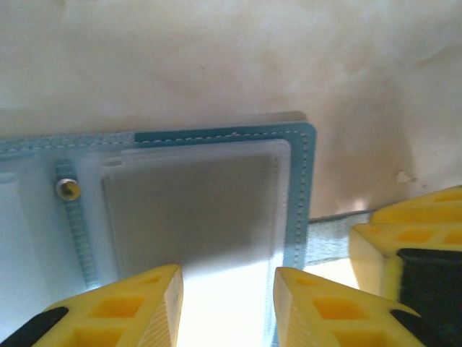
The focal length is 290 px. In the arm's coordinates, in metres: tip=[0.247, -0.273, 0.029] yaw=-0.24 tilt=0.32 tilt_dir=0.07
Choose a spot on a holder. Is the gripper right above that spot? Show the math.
Holder: pixel (299, 181)
Spot straight below the gripper: (218, 256)
Gap right in the picture ≈ 0.030 m
Gap up in the picture ≈ 0.027 m
Picture right, in the arm's axes = (cos(yaw), sin(yaw)) = (cos(-0.24), sin(-0.24)) = (0.971, -0.238)
Picture up, in the arm's axes = (-sin(yaw), cos(yaw)) = (0.238, 0.971)
Move = gap right × picture right + gap up × picture up = 0.030 × (0.971, -0.238) + 0.027 × (0.238, 0.971) = (0.036, 0.019) m
Goal = tip + move = (0.247, -0.273) + (0.036, 0.019) = (0.283, -0.254) m
Length of the move = √(0.036² + 0.019²) = 0.041 m
Lined up (within 0.02 m)? 0.041 ≥ 0.02, so no
